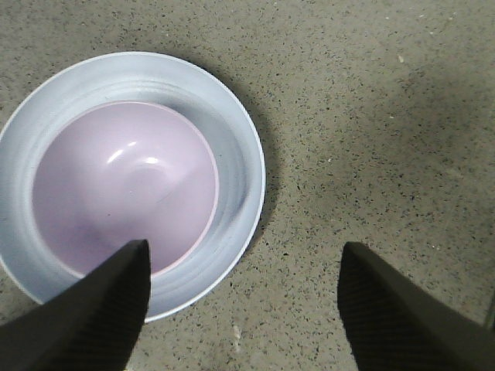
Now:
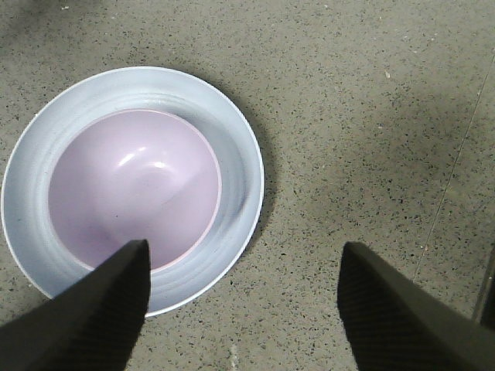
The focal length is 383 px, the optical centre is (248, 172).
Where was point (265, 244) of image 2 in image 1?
[267, 244]
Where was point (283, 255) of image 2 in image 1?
[285, 255]
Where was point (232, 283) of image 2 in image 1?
[232, 285]
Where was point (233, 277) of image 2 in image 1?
[233, 279]
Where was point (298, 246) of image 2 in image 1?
[301, 246]
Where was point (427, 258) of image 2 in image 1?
[439, 258]
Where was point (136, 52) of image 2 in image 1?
[127, 34]
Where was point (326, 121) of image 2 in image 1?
[332, 111]
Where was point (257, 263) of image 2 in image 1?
[258, 264]
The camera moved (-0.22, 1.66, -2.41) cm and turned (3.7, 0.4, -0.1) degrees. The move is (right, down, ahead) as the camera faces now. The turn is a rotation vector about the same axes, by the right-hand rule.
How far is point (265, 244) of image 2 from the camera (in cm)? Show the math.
In image 1: (267, 244)
Lens distortion: small
With the camera's turn undone = (267, 244) rotated by (-3.7, -0.4, 0.1) degrees = (264, 270)
Parallax in y = 270 - 244 = 26 px
Pixels from centre = 270 - 172 = 98 px
Depth = (focal length × move down - pixels from centre × move ahead) / parallax = (383 × 1.66 - 98 × (-2.41)) / 26 = (635.78 - (-236.18)) / 26 = 871.96 / 26 = 33.5 cm
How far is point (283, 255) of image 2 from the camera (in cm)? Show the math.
In image 1: (285, 255)
Lens distortion: small
With the camera's turn undone = (285, 255) rotated by (-3.7, -0.4, 0.1) degrees = (283, 281)
Parallax in y = 281 - 255 = 26 px
Pixels from centre = 281 - 172 = 109 px
Depth = (focal length × move down - pixels from centre × move ahead) / parallax = (383 × 1.66 - 109 × (-2.41)) / 26 = (635.78 - (-262.69)) / 26 = 898.47 / 26 = 34.6 cm
